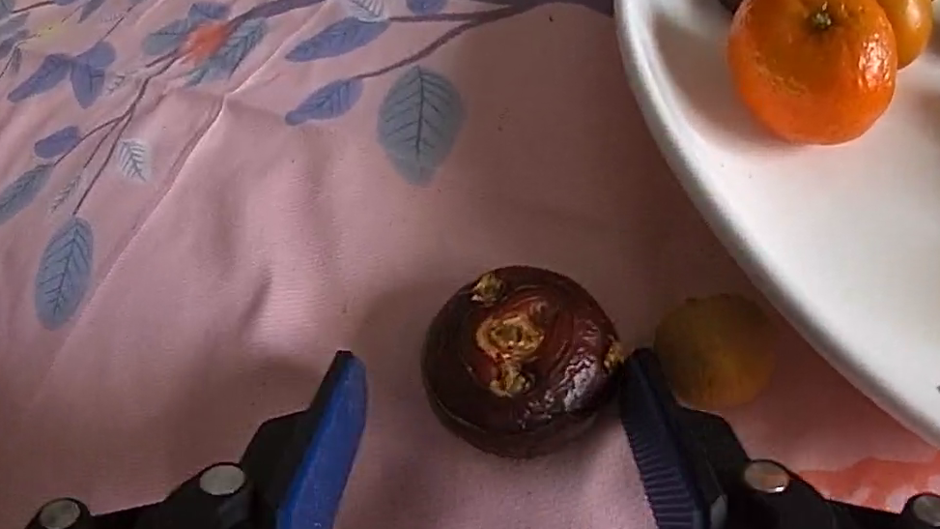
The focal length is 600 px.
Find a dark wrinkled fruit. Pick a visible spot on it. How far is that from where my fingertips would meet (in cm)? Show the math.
Where the fingertips would meet: pixel (501, 377), depth ≈ 12.9 cm
Dark wrinkled fruit: pixel (524, 357), depth ≈ 11.0 cm
Forward = object depth − fingertip depth = 11.0 − 12.9 = -1.9 cm
Right of the fingertips ≈ 0.4 cm
Down from the fingertips ≈ -0.9 cm
Straight-line distance = √(forward² + right² + down²) = √((-1.9)² + 0.4² + (-0.9)²) = 2.1 cm
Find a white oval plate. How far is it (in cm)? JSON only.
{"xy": [921, 251], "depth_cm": 12.2}
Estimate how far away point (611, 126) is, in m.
0.161
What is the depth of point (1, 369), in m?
0.137
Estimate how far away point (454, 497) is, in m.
0.113
